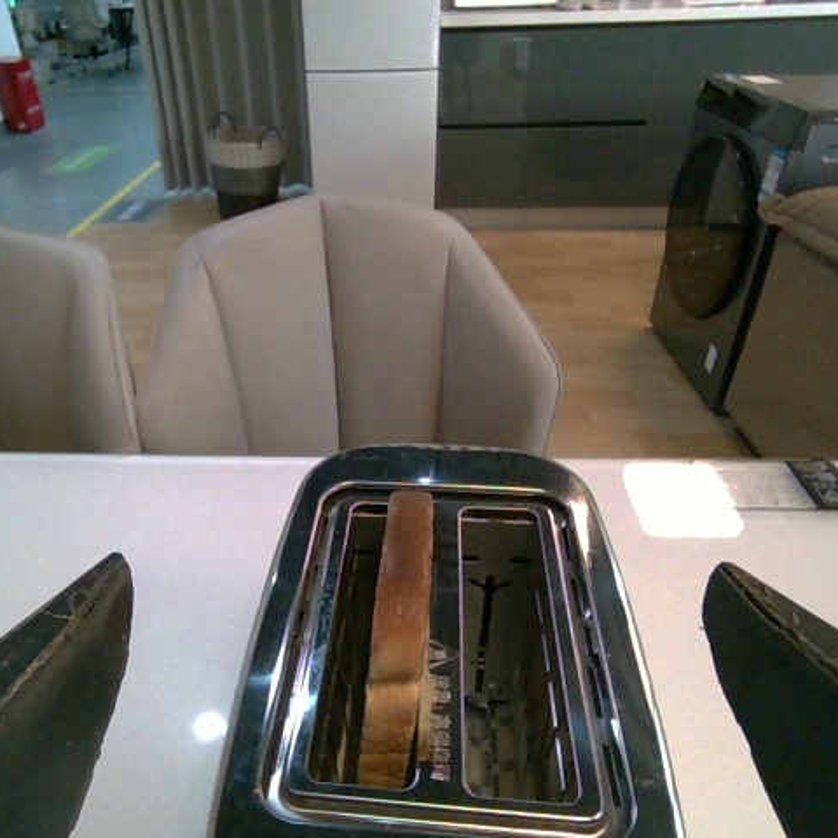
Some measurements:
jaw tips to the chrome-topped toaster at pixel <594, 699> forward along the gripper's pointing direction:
9.6 centimetres
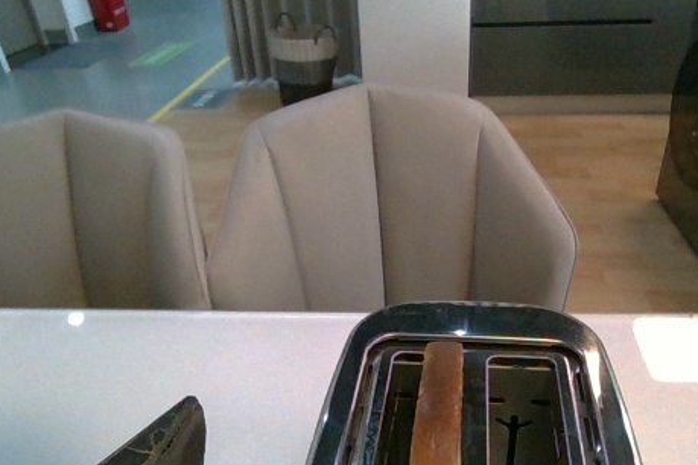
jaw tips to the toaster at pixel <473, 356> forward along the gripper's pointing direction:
20.0 centimetres
